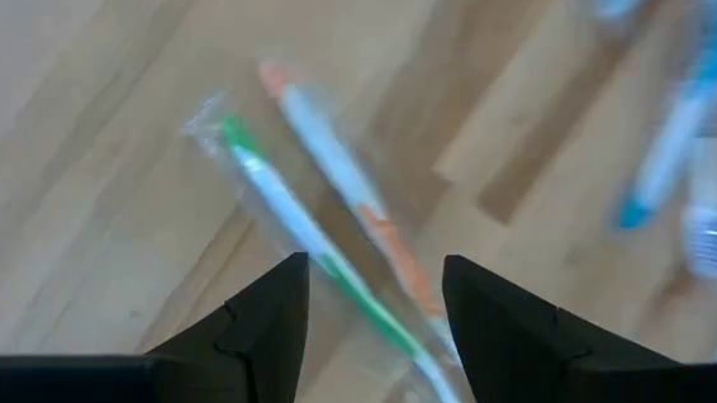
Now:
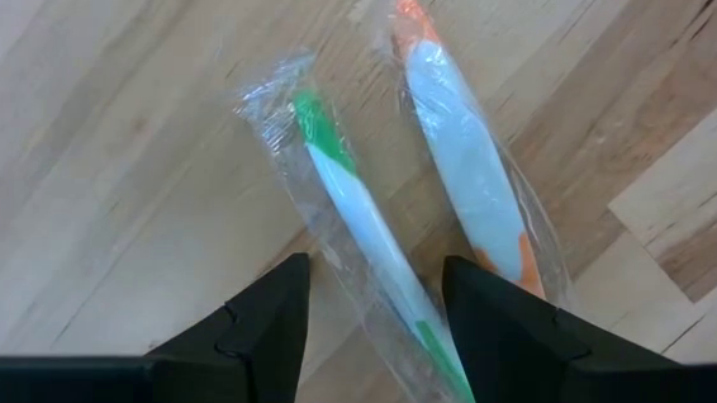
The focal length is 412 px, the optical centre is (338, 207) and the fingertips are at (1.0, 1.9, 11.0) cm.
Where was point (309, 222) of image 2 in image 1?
[242, 200]
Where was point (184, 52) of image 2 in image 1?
[146, 97]
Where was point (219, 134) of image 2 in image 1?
[173, 148]
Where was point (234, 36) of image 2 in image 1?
[177, 84]
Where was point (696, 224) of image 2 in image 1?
[495, 169]
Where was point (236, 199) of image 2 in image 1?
[189, 190]
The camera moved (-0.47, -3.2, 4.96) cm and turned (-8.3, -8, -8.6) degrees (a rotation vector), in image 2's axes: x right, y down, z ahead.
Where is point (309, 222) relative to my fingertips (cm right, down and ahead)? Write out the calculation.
Same point in image 1: (242, 200)
Lens distortion: small
Corrected for the turn = (242, 200) rotated by (8.3, 8, 8.6) degrees = (307, 131)
Shift in y = 131 − 222 = -91 px
Pixels from centre = 131 − 207 = -76 px
Depth = (focal length × move down − pixels from centre × move ahead) / shift = (412 × (-3.2) − (-76) × 4.96) / (-91) = (-1318.4 − (-376.96)) / (-91) = -941.44 / (-91) = 10.3 cm
Right of the camera = (x − centre x) × depth / focal length = (309 − 338) × 10.3 / 412 = -0.7 cm
Down from the camera = (y − centre y) × depth / focal length = (222 − 207) × 10.3 / 412 = 0.4 cm
From the fingertips = (right, down, depth) − fingertips = (-0.7, 0.4, 10.3) − (1.0, 1.9, 11.0) = (-1.7, -1.5, -0.7) cm
Between the fingers? maybe
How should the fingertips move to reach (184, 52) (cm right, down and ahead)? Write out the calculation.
Same point in image 1: (146, 97)
Lens distortion: small
Corrected for the turn = (146, 97) rotated by (8.3, 8, 8.6) degrees = (226, 14)
Shift in x = 226 − 184 = 42 px
Pixels from centre = 226 − 338 = -112 px
Depth = (focal length × move right − pixels from centre × move ahead) / shift = (412 × (-0.47) − (-112) × 4.96) / 42 = (-193.64 − (-555.52)) / 42 = 361.88 / 42 = 8.6 cm
Right of the camera = (x − centre x) × depth / focal length = (184 − 338) × 8.6 / 412 = -3.2 cm
Down from the camera = (y − centre y) × depth / focal length = (52 − 207) × 8.6 / 412 = -3.2 cm
From the fingertips = (right, down, depth) − fingertips = (-3.2, -3.2, 8.6) − (1.0, 1.9, 11.0) = (-4.2, -5.1, -2.4) cm
Between the fingers? no
